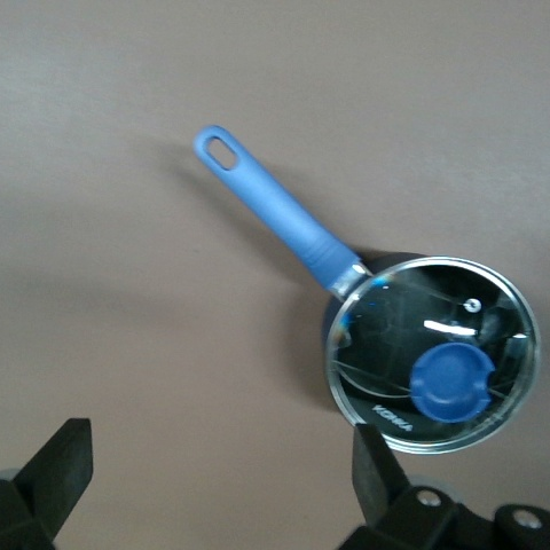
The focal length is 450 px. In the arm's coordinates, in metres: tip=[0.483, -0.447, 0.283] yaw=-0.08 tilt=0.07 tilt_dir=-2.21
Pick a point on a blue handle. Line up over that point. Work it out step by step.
Blue handle: at (322, 252)
Where the gripper would land: (252, 299)
Gap right in the image ~ 0.059 m
Gap up in the image ~ 0.055 m
Image right, in the arm's axes = (cos(yaw), sin(yaw)) = (cos(-0.08), sin(-0.08)) = (0.997, -0.080)
Image up, in the arm's axes = (-sin(yaw), cos(yaw)) = (0.080, 0.997)
Move = gap right * image right + gap up * image up = 0.059 * (0.997, -0.080) + 0.055 * (0.080, 0.997) = (0.063, 0.050) m
Target = tip + move = (0.483, -0.447) + (0.063, 0.050) = (0.546, -0.397) m
Length of the move = sqrt(0.063**2 + 0.050**2) = 0.080 m
Lined up before the move (within 0.02 m)? 0.080 >= 0.02, so no
